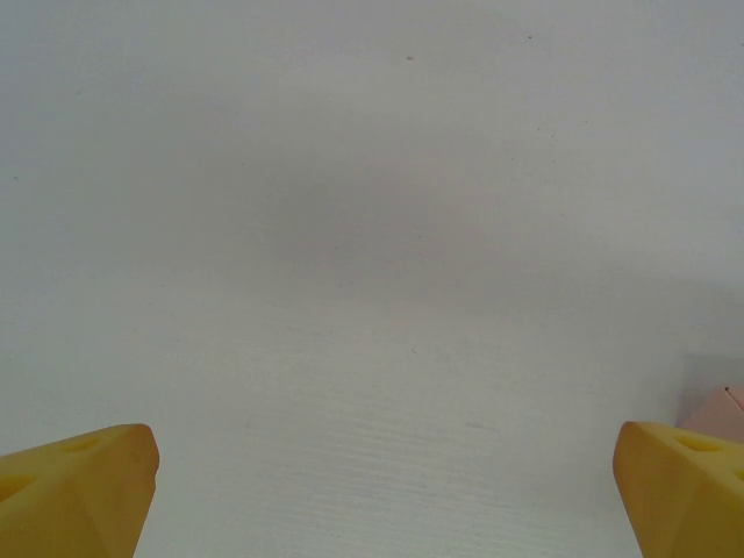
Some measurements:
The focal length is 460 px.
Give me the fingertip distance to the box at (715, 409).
Estimated at 25 centimeters.
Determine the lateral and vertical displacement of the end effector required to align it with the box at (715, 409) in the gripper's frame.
You'd move 19 centimeters to the right and 10 centimeters down.
